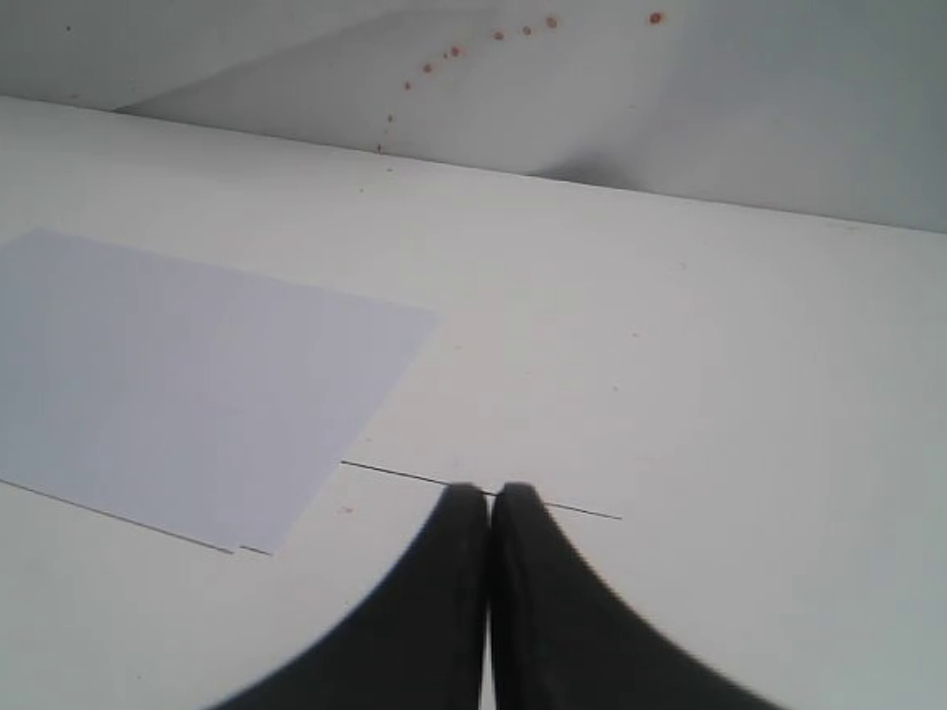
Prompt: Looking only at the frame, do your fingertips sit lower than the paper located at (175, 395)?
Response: yes

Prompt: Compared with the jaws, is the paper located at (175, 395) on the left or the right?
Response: left

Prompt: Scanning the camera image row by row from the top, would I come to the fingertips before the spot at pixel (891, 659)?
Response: yes

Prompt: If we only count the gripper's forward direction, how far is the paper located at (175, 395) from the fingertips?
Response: 294 mm

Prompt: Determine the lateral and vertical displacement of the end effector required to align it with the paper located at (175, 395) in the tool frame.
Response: left 157 mm, down 94 mm

